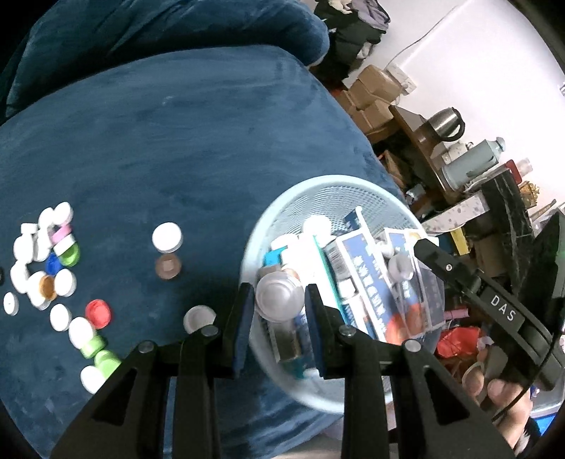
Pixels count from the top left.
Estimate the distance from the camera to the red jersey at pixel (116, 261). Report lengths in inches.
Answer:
red jersey not visible
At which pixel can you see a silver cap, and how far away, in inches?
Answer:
(279, 298), 4.8 in
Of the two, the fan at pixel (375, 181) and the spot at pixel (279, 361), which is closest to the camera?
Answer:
not in this picture
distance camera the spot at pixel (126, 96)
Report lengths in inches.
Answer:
9.6 in
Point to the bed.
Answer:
(177, 141)
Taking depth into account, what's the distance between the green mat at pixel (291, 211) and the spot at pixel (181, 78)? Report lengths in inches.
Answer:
can't see any green mat
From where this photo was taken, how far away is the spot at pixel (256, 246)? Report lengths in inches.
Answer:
6.5 in
